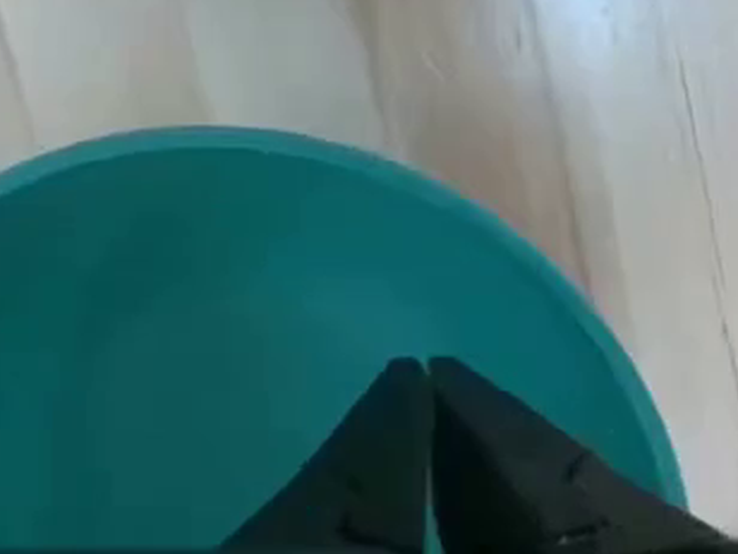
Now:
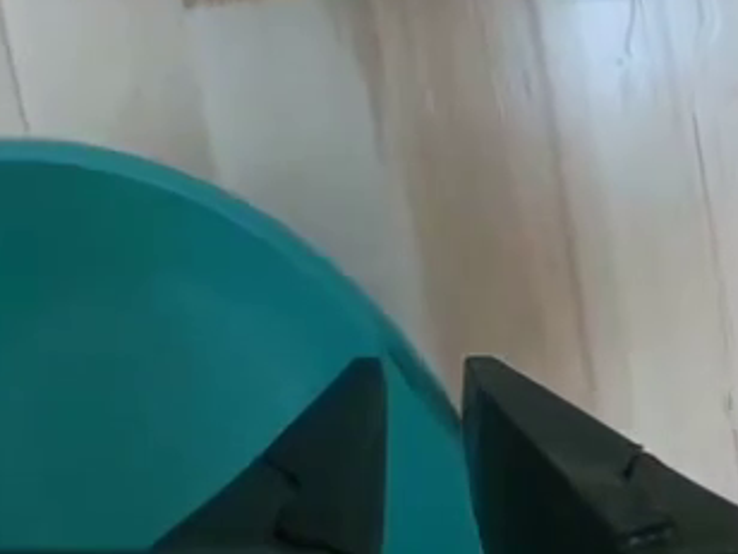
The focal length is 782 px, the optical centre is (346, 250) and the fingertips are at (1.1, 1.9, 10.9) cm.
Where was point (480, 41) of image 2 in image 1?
out of view
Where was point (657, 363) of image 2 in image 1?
[656, 300]
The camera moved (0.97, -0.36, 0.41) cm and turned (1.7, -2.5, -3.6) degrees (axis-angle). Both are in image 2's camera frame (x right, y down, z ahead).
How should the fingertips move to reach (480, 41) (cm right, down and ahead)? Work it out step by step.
Same point in image 1: out of view, so can't triangulate
Depth ≈ 17.1 cm
Right of the camera = (x - centre x) * depth / focal length = (480 - 346) * 17.1 / 782 = 2.9 cm
Down from the camera = (y - centre y) * depth / focal length = (41 - 250) * 17.1 / 782 = -4.6 cm
Offset = (right, down, depth) - fingertips = (2.9, -4.6, 17.1) - (1.1, 1.9, 10.9) = (1.8, -6.5, 6.2) cm
Would the fingertips close on that exact spot? no
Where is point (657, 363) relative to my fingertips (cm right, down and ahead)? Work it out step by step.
Same point in image 1: (656, 300)
Lens distortion: small
Corrected for the turn = (656, 300) rotated by (-1.7, 2.5, 3.6) degrees = (693, 345)
Shift in x = 693 - 657 = 36 px
Pixels from centre = 693 - 346 = 347 px
Depth = (focal length * move right - pixels from centre * move ahead) / shift = (782 * 0.97 - 347 * 0.41) / 36 = (758.54 - 142.27) / 36 = 616.27 / 36 = 17.1 cm
Right of the camera = (x - centre x) * depth / focal length = (657 - 346) * 17.1 / 782 = 6.8 cm
Down from the camera = (y - centre y) * depth / focal length = (363 - 250) * 17.1 / 782 = 2.5 cm
Offset = (right, down, depth) - fingertips = (6.8, 2.5, 17.1) - (1.1, 1.9, 10.9) = (5.7, 0.6, 6.2) cm
Would the fingertips close on that exact spot? no
